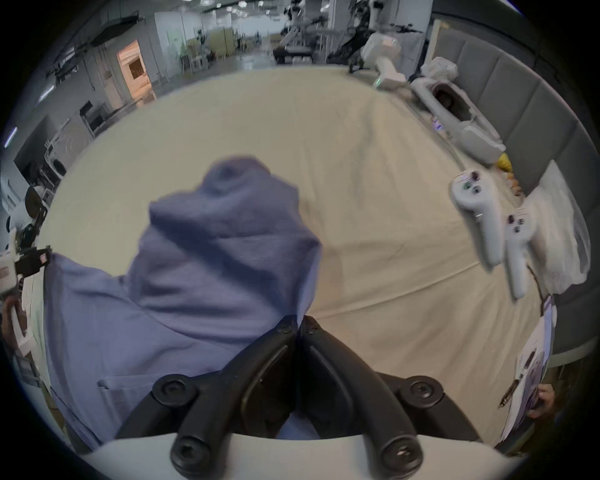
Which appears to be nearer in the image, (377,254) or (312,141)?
(377,254)

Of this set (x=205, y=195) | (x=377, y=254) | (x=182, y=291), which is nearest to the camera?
(x=377, y=254)

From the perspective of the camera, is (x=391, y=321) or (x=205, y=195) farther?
(x=205, y=195)

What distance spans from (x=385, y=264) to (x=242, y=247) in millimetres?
137

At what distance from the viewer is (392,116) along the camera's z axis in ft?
0.833

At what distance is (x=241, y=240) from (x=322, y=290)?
0.101m

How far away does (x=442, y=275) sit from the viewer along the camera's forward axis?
0.427 feet

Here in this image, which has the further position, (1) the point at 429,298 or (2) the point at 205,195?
(2) the point at 205,195

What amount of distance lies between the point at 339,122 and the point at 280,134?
0.313ft

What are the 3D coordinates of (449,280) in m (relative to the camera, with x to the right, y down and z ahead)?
(0.143, 0.038, 0.128)

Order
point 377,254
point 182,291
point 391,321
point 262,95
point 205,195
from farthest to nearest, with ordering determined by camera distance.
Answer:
1. point 262,95
2. point 205,195
3. point 182,291
4. point 377,254
5. point 391,321

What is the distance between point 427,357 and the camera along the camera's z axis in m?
0.101

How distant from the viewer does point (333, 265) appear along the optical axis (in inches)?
5.34

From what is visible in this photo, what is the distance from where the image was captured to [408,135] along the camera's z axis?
0.736 ft

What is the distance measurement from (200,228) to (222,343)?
0.126 meters

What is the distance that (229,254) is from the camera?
174 mm

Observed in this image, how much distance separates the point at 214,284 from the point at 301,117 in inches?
10.23

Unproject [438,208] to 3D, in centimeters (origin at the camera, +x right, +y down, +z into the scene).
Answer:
(16.0, -3.6, 16.2)

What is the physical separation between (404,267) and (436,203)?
0.100 meters

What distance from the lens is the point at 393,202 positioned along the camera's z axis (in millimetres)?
162

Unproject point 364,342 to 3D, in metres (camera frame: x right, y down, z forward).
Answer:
(0.047, 0.075, 0.111)

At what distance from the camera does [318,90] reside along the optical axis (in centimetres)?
29.5

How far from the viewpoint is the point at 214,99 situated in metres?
0.294
